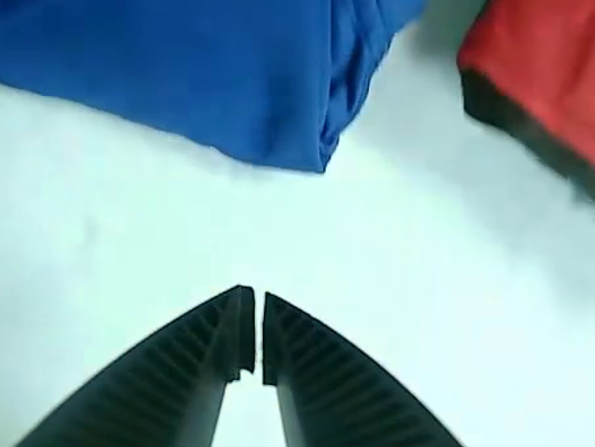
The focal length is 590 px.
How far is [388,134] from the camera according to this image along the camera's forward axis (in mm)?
220

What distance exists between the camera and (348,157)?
0.724 ft

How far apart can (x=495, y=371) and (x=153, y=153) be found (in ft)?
0.53

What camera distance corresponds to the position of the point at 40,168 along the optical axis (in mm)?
213

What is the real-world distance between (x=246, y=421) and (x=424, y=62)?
15.6 centimetres

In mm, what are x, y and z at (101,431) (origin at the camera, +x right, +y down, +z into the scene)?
(-29, 31, 87)

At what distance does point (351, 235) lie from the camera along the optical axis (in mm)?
228

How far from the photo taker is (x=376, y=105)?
8.56 inches

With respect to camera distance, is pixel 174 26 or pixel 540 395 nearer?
pixel 174 26

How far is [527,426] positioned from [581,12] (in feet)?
0.56

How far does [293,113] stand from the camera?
20.4 centimetres

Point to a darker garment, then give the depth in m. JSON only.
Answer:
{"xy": [550, 150], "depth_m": 0.181}

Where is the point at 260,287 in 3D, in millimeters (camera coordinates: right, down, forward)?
(-14, 25, 229)

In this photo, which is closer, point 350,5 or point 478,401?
point 350,5

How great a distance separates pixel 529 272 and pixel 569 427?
7.2cm

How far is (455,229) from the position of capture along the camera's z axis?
0.23m

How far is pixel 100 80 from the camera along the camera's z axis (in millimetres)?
203
